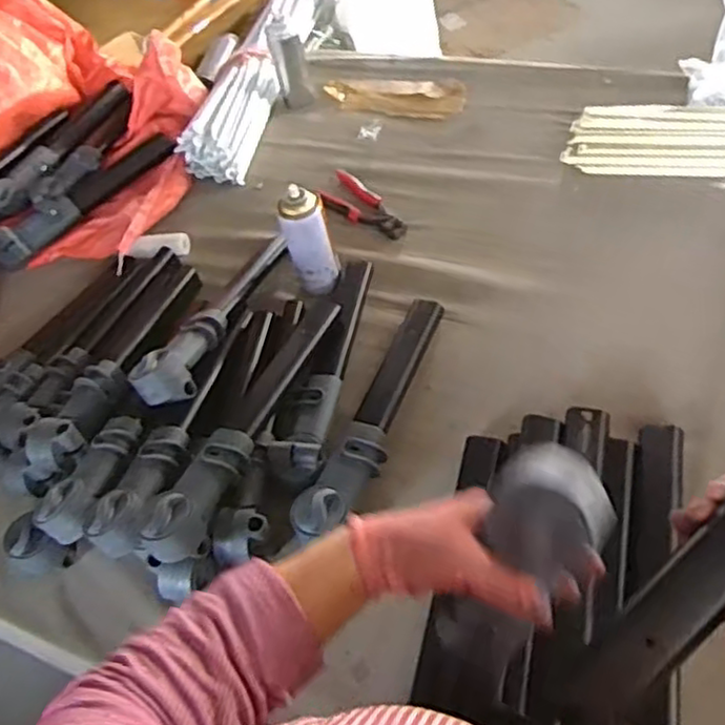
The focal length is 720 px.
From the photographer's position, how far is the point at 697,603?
46.5 cm

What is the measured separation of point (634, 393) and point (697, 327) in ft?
0.45

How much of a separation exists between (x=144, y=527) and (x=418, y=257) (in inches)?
23.20

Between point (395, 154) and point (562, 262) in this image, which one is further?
point (395, 154)

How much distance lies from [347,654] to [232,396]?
35.4 centimetres

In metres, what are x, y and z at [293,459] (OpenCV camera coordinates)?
(-0.083, 0.117, 0.862)

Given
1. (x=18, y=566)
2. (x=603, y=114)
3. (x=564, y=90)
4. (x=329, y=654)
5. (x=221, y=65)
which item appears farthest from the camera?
(x=221, y=65)

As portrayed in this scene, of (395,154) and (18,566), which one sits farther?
(395,154)

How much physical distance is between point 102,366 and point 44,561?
0.849ft

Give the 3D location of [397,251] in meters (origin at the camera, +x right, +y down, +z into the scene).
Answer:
(0.056, -0.175, 1.134)

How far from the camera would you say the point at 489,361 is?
0.97 metres

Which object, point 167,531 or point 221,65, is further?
point 221,65

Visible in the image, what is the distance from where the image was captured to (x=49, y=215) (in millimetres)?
1276

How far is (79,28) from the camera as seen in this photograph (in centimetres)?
153.5

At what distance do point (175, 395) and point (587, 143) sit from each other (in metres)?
0.78

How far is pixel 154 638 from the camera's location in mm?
444

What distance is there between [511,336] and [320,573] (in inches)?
23.39

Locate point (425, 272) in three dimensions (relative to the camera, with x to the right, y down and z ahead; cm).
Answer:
(9.6, -13.8, 110.3)

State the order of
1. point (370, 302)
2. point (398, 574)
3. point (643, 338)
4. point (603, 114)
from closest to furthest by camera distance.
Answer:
point (398, 574)
point (643, 338)
point (370, 302)
point (603, 114)

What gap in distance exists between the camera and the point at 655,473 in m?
0.80

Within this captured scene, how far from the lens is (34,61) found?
4.570 feet

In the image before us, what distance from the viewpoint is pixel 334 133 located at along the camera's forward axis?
1.34m

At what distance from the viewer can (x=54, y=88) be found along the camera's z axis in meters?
1.43
